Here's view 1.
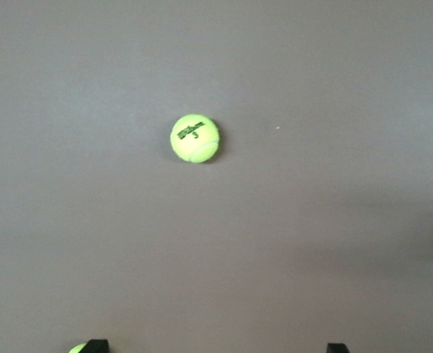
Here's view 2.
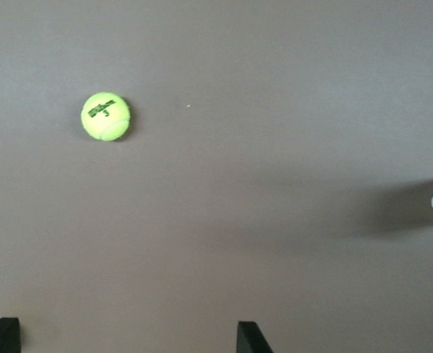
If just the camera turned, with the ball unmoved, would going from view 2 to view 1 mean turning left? Yes.
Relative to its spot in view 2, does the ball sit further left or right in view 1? Right.
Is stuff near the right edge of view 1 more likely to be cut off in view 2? No.
